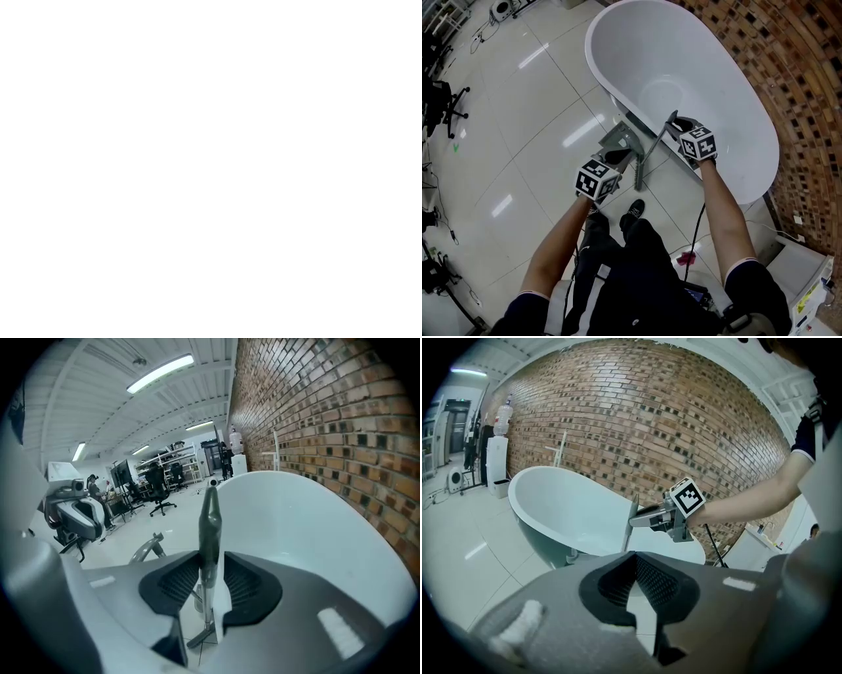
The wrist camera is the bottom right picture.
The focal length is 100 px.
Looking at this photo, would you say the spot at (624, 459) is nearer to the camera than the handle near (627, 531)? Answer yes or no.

no

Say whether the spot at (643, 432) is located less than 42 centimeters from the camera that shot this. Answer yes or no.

no

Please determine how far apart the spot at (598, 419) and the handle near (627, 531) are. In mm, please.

Roughly 937 millimeters in a straight line.

